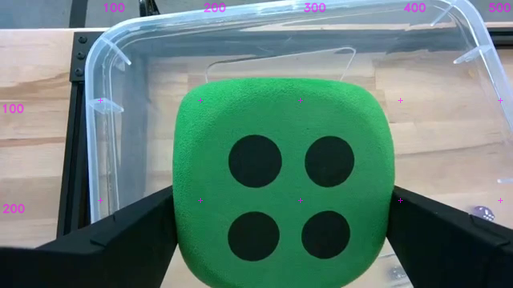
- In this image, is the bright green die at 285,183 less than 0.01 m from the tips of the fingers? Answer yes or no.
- no
